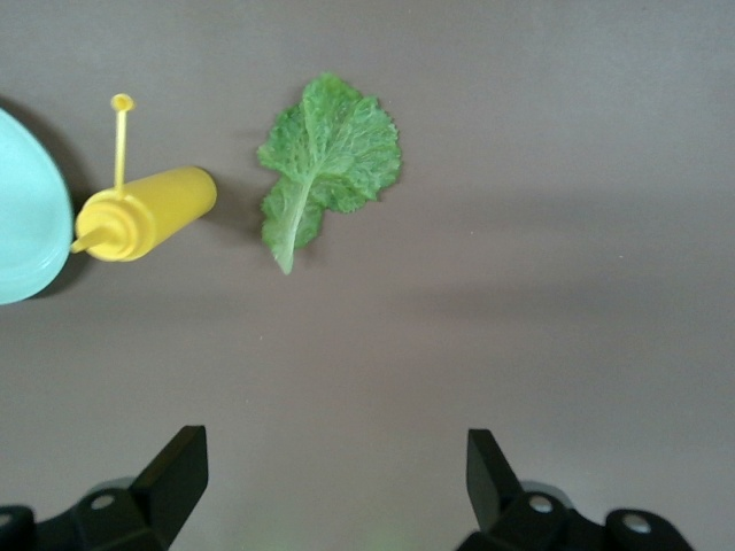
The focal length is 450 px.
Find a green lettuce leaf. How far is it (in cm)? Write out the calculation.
Location: (333, 148)
Endpoints: (262, 208), (381, 109)
Apparent size = sqrt((381 - 262)^2 + (208 - 109)^2) = 155 px
Physical size ≈ 13.8 cm
Distance = focal length * physical size / apparent size = 450 * 13.8 / 155 = 40.1 cm
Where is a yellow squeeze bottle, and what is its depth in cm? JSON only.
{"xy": [123, 220], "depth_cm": 27.6}
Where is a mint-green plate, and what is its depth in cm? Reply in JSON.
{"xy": [37, 217], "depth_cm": 41.8}
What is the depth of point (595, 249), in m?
0.45
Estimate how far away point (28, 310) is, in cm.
45.9
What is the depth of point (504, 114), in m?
0.40
